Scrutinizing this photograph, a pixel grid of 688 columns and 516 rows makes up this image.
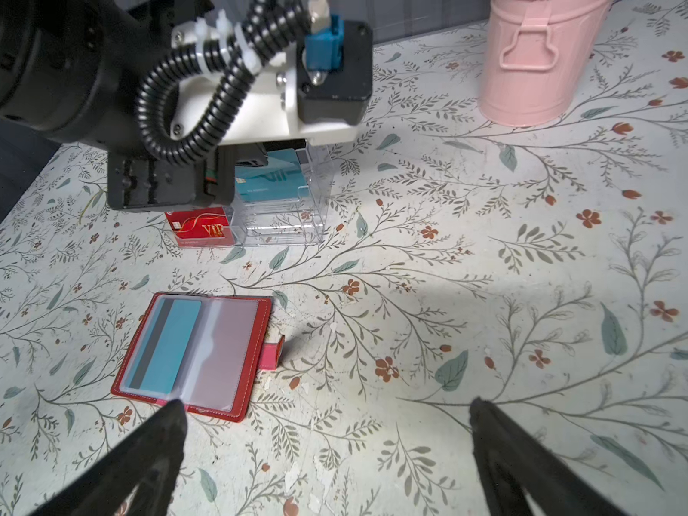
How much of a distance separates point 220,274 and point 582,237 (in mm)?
351

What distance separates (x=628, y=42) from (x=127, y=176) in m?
0.499

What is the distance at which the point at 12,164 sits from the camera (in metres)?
0.561

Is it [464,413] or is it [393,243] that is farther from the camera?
[393,243]

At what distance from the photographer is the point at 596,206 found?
0.845 feet

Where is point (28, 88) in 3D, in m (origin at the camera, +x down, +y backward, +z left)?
(-0.053, -0.089, 0.105)

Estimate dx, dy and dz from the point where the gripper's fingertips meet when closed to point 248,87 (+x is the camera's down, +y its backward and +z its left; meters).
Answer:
(-0.107, -0.008, 0.029)

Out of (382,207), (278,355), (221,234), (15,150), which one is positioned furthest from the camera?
(15,150)

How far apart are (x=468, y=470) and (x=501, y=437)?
5.97 inches

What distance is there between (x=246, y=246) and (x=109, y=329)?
0.611 feet

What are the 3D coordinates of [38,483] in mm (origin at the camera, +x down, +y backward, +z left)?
(202, -265, 292)

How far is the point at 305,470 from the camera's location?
8.67 inches

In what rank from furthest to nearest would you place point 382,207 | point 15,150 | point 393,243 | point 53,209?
point 15,150, point 53,209, point 382,207, point 393,243

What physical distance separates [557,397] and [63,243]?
2.095ft

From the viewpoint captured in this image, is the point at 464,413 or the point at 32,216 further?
the point at 32,216

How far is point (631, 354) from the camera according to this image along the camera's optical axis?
20.7cm

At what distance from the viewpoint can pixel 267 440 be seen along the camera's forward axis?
0.774 ft

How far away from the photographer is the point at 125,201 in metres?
0.152

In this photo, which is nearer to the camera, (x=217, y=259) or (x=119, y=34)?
(x=119, y=34)

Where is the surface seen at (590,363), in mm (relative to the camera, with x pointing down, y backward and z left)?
(68, -209, -169)

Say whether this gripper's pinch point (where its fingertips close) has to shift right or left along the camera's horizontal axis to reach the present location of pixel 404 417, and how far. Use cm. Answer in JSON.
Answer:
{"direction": "right", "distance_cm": 5.0}

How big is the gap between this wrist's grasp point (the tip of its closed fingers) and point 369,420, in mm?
149

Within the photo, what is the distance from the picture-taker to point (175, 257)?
0.358 metres

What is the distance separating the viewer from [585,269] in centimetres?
23.8

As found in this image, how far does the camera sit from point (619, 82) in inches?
12.17

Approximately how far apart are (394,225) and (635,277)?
18.6cm

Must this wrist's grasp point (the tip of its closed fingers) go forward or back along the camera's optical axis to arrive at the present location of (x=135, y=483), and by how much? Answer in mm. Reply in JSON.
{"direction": "back", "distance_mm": 26}
